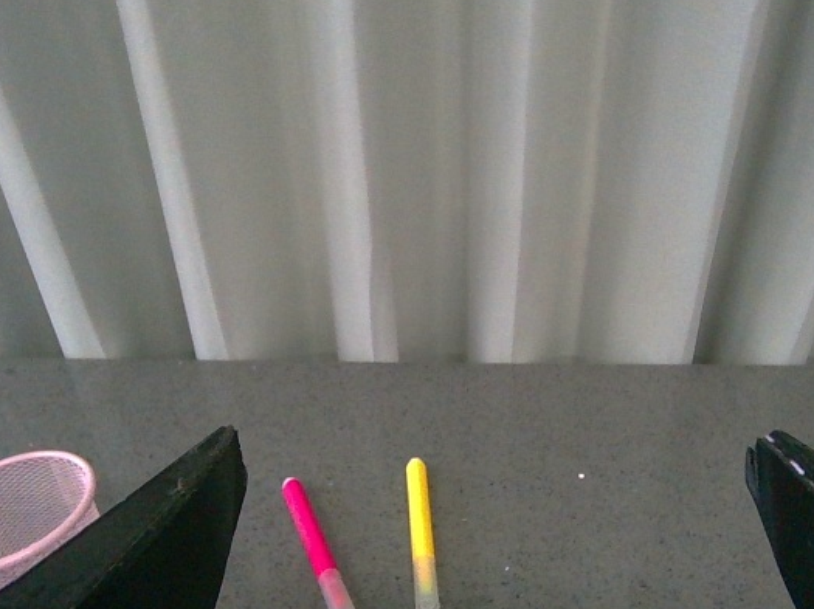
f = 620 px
### Should the end effector go left or right so it's aligned with the yellow marker at (420, 518)?
Left

### sideways + vertical offset from gripper axis to the pink pen at (317, 549)
Left: 90 mm and down: 284 mm

### Along the gripper's forward direction, how far do the fingertips have left to the yellow marker at (420, 518)?
Approximately 231 mm

### 400 mm forward along the gripper axis — would that still leave it short of the pink pen at (317, 549)?
No

